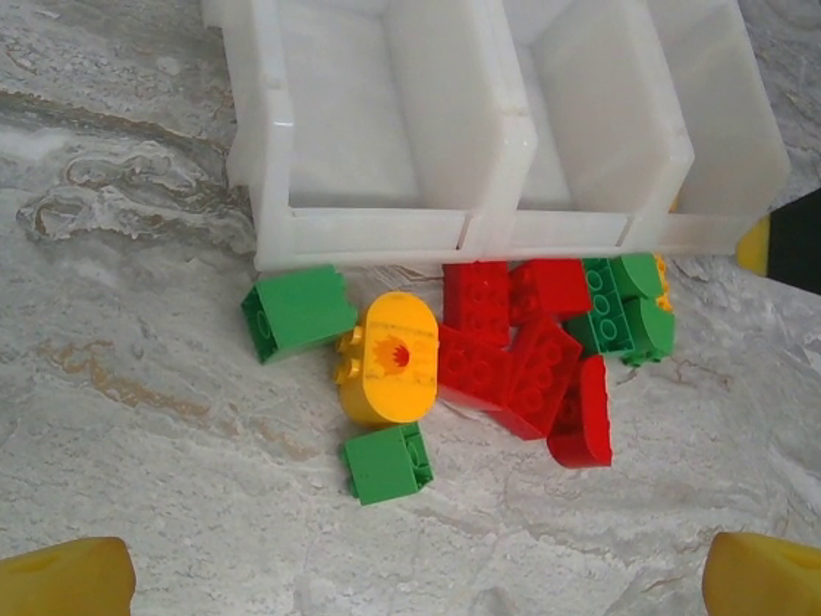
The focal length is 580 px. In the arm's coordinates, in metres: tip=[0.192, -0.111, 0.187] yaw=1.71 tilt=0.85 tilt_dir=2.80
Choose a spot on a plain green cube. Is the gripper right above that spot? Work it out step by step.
Plain green cube: pixel (298, 307)
Where the gripper would land: (223, 536)
Gap right in the picture ≈ 0.019 m
Gap up in the picture ≈ 0.096 m
Picture right, in the arm's axes = (cos(yaw), sin(yaw)) = (cos(1.71), sin(1.71)) = (-0.139, 0.990)
Picture up, in the arm's axes = (-sin(yaw), cos(yaw)) = (-0.990, -0.139)
Move = gap right × picture right + gap up × picture up = 0.019 × (-0.139, 0.990) + 0.096 × (-0.990, -0.139) = (-0.098, 0.005) m
Target = tip + move = (0.192, -0.111) + (-0.098, 0.005) = (0.094, -0.106) m
Length of the move = √((-0.098)² + 0.005²) = 0.098 m
Lined up (within 0.02 m)? 0.098 ≥ 0.02, so no
